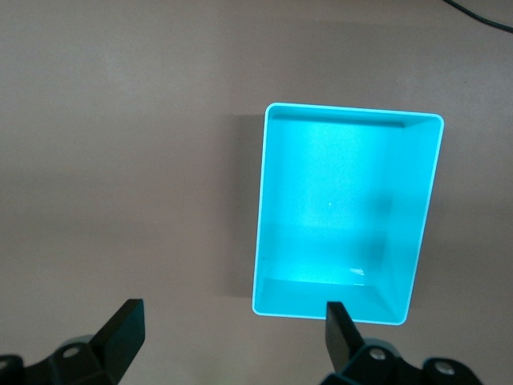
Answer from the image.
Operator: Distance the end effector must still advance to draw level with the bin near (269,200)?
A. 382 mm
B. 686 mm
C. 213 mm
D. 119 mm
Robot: A
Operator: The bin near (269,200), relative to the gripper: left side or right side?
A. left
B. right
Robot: B
